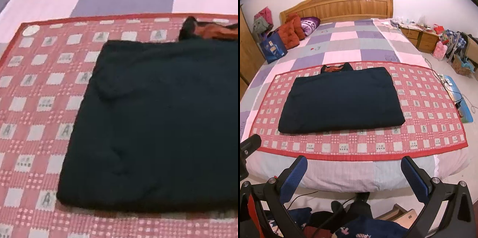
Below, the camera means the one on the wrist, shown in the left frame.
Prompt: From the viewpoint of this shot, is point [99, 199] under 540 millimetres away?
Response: Yes.

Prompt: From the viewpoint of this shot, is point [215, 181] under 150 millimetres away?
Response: No.

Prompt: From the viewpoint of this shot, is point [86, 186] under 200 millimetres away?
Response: No.

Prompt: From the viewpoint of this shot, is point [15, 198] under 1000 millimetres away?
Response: Yes.

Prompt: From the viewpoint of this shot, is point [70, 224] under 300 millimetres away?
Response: No.

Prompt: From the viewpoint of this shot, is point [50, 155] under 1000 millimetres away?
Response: Yes.

